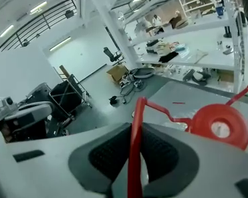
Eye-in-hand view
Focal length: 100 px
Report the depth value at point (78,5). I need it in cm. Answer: 239.6 cm
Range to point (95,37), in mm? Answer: 4941 mm
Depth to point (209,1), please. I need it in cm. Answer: 225.5 cm
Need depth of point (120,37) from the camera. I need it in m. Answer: 1.920 m
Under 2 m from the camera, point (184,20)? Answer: Yes
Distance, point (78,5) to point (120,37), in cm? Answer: 239.4 cm
